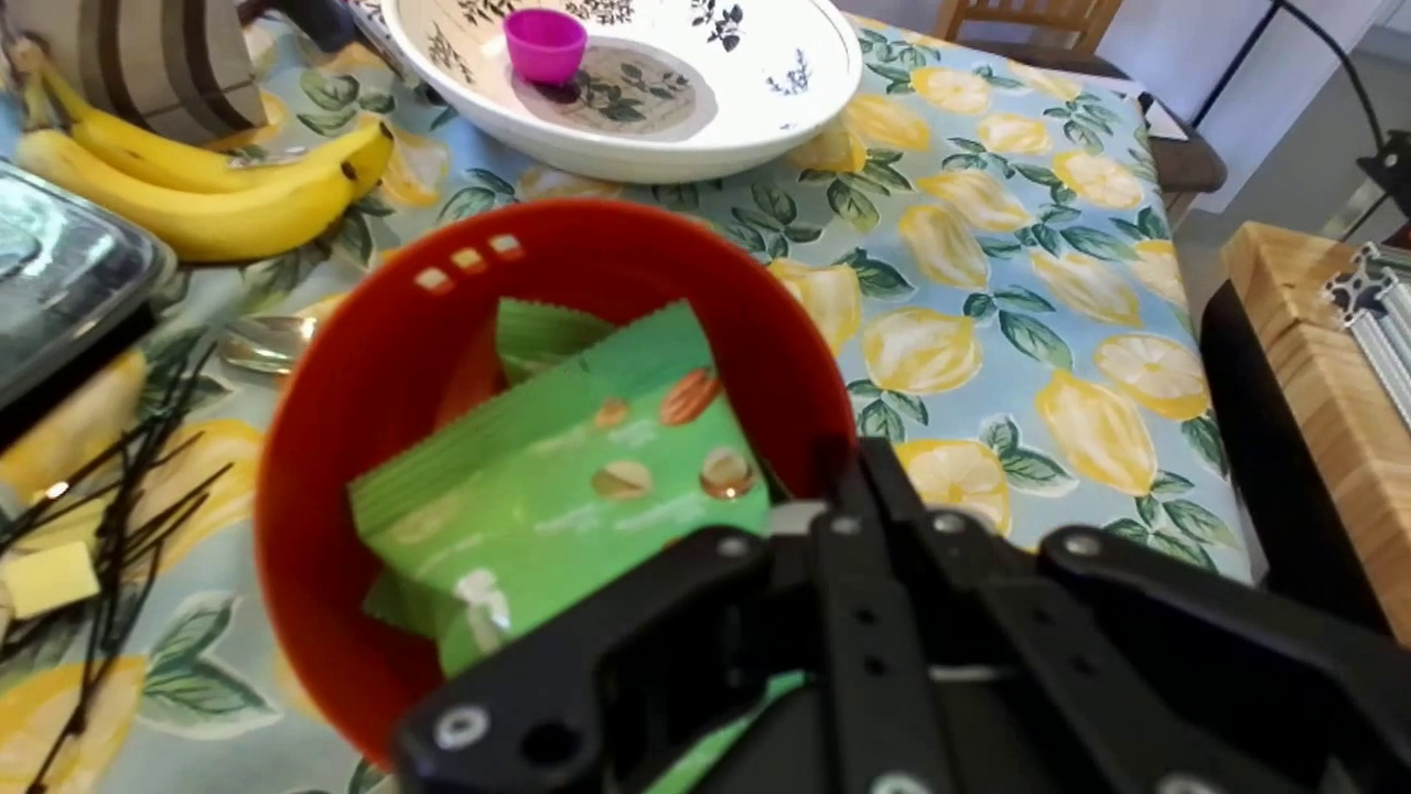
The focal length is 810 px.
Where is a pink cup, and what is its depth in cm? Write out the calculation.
Location: (547, 45)
Edge pixels: (507, 47), (586, 47)
Size in the image = 586 − 507 = 79 px
Physical size ≈ 5.5 cm
Depth = focal length × physical size ÷ size in the image = 810 × 5.5 ÷ 79 = 56.4 cm
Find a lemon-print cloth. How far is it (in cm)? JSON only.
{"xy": [981, 320], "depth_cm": 53.0}
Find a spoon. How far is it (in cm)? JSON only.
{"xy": [266, 341], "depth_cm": 39.0}
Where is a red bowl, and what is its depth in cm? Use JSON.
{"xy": [332, 530], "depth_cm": 15.8}
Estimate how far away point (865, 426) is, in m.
0.454
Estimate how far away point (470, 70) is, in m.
0.573
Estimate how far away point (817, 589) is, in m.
0.105
